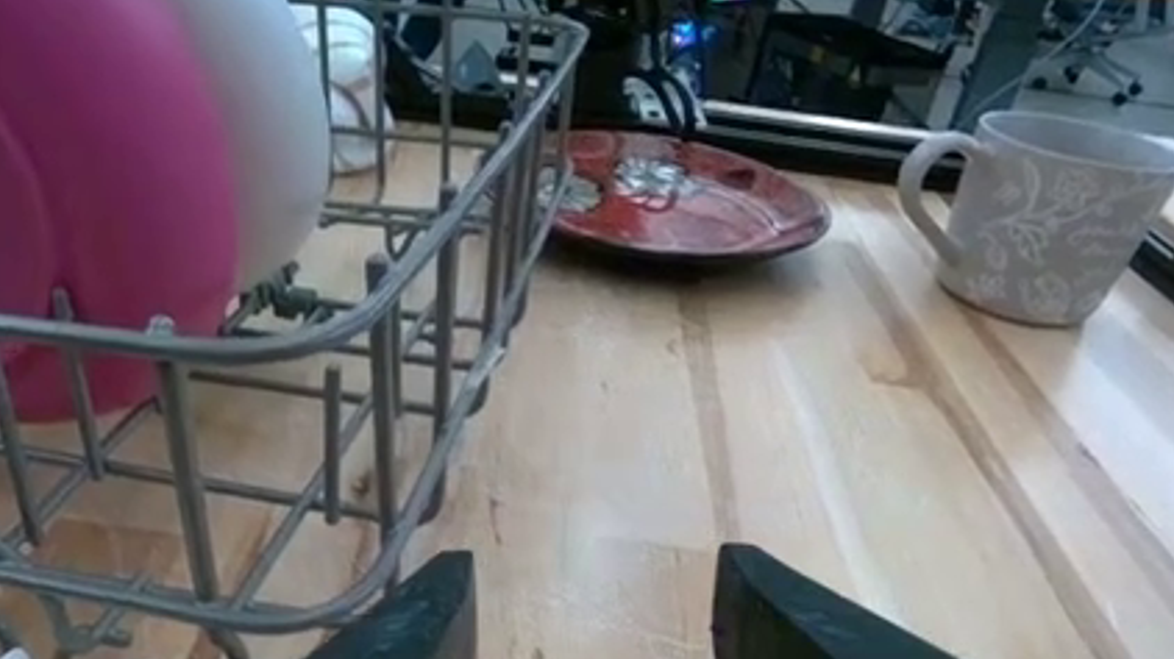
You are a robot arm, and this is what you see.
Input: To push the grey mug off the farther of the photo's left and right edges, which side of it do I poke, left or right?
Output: Right.
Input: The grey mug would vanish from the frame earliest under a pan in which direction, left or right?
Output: Left.
